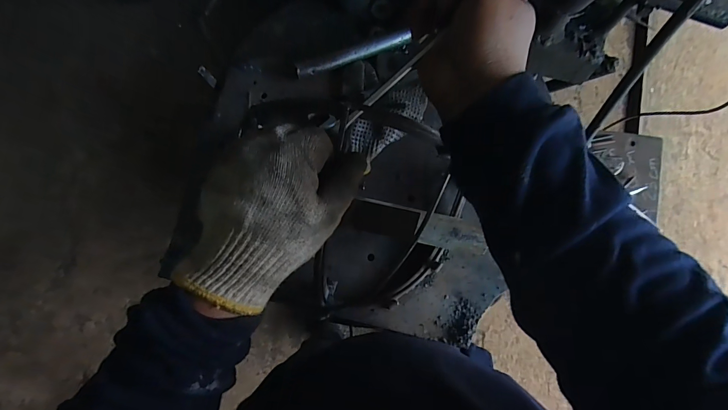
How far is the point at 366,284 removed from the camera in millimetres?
399

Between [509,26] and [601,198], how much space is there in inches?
4.74

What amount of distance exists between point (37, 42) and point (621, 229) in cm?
206.0

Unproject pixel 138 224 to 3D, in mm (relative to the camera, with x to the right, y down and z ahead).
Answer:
(-886, 78, 1450)

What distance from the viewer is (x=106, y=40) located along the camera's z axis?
1528 mm

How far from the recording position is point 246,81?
1.475 feet

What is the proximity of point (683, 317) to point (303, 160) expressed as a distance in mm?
231

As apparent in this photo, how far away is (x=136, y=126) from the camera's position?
53.00 inches

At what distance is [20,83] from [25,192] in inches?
20.00

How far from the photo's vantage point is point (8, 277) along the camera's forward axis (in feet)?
4.128

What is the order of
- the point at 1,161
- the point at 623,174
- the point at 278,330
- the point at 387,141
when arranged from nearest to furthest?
the point at 387,141 < the point at 623,174 < the point at 278,330 < the point at 1,161

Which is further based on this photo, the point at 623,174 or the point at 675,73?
the point at 675,73

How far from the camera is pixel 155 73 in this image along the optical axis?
1361 mm

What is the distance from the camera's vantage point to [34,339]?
53.00 inches

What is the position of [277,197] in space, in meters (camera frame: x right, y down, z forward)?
(-0.056, -0.005, 0.239)

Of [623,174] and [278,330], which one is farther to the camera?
[278,330]

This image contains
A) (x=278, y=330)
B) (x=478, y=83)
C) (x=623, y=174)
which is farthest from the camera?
(x=278, y=330)

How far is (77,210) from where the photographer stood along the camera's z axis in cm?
131.2

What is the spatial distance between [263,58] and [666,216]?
1.419m

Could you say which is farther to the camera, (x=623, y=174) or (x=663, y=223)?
(x=663, y=223)

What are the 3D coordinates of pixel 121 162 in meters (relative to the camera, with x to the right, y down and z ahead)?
(-0.886, -0.155, 1.348)

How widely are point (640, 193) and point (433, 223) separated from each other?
56.6 cm

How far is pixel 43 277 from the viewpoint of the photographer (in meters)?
1.272
